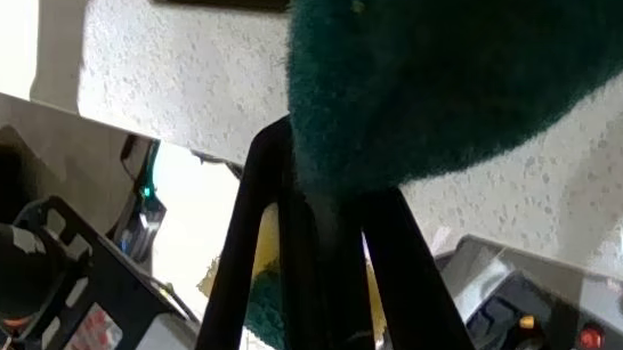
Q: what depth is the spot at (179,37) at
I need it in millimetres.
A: 517
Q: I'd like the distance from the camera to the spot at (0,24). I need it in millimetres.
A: 694
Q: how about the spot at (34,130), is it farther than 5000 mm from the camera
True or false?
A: False
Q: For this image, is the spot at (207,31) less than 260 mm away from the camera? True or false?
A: False
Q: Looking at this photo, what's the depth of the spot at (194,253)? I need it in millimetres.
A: 1811
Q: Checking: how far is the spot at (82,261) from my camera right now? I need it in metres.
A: 0.673
